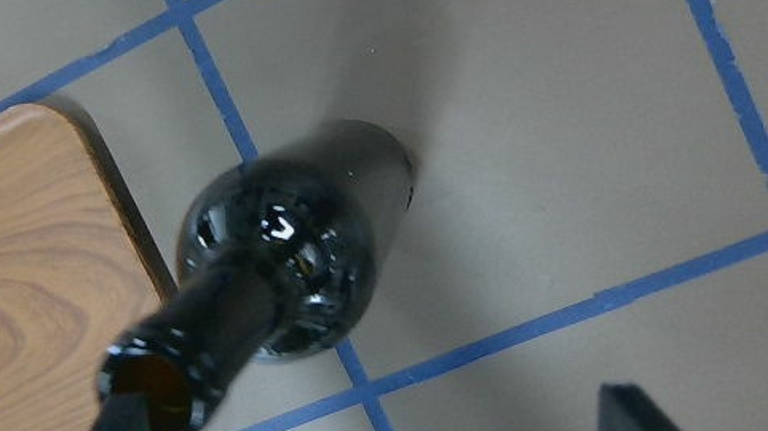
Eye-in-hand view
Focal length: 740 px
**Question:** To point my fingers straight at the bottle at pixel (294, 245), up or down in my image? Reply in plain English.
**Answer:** Up.

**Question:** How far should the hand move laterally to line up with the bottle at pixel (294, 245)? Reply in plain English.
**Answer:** It's 18 millimetres to the left.

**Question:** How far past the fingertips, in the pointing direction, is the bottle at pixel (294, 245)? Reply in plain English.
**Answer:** I'd say 75 millimetres.

